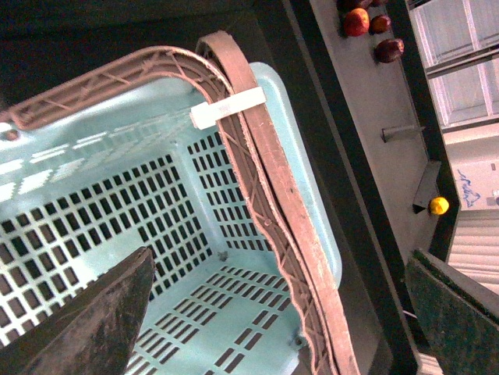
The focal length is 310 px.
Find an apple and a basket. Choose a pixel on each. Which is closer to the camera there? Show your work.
Apple: at (355, 23), depth ≈ 87.3 cm
Basket: at (120, 177), depth ≈ 39.3 cm
Compare the depths: 39.3 < 87.3
Answer: basket
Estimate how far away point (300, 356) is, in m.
0.296
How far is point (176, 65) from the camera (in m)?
0.142
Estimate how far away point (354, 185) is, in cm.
69.2
